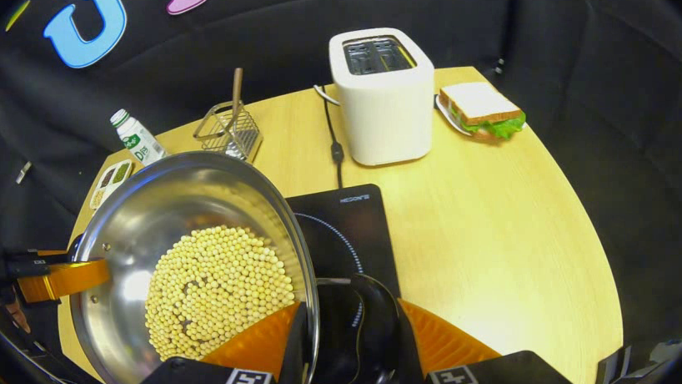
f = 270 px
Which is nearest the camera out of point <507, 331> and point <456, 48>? point <507, 331>
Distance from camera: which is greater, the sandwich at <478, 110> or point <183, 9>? point <183, 9>
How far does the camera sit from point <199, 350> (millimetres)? 158
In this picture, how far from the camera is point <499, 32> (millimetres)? 608
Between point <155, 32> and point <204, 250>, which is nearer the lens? point <204, 250>
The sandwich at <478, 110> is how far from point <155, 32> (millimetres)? 811
